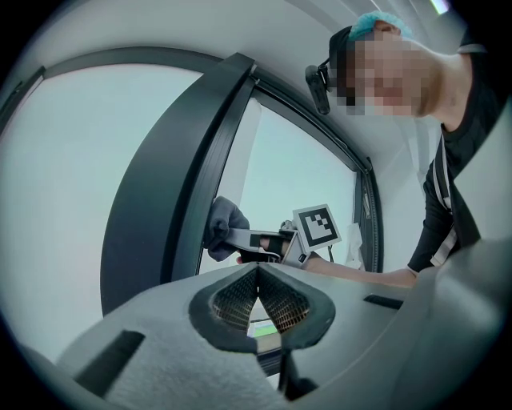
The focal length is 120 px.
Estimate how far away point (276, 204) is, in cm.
40.2
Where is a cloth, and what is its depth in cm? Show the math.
Position in the image: (225, 215)
Opposite edges: (208, 253), (236, 206)
Size in pixels = √((236 - 208)² + (253 - 206)²) = 55 px
Actual size ≈ 9.5 cm
Distance = focal length × actual size / size in pixels = 120 × 9.5 / 55 = 20.7 cm
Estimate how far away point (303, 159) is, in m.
0.47
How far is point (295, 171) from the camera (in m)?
0.44
